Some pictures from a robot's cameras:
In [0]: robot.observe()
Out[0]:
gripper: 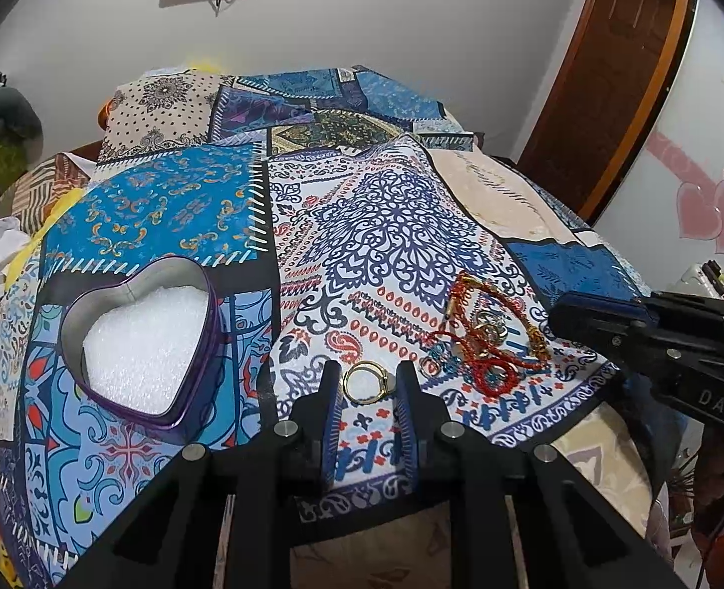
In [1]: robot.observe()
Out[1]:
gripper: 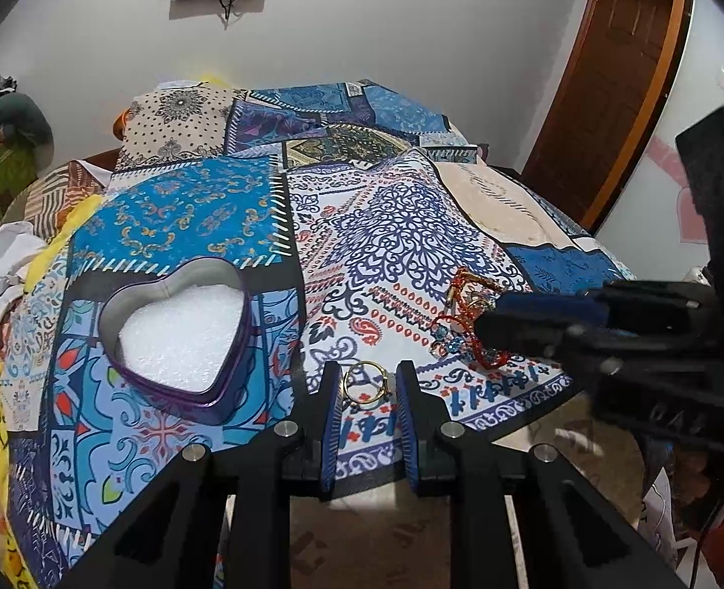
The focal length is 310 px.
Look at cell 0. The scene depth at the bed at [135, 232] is 0.200 metres.
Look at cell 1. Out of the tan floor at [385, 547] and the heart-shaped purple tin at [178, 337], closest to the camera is the tan floor.
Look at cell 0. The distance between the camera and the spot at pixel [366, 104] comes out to 0.591 metres.
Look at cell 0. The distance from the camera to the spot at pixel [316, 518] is 0.078 metres.
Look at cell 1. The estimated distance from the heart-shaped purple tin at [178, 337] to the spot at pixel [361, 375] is 0.107 metres.
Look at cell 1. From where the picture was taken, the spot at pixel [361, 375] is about 0.139 metres away.
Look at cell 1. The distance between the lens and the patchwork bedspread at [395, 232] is 0.207 metres.
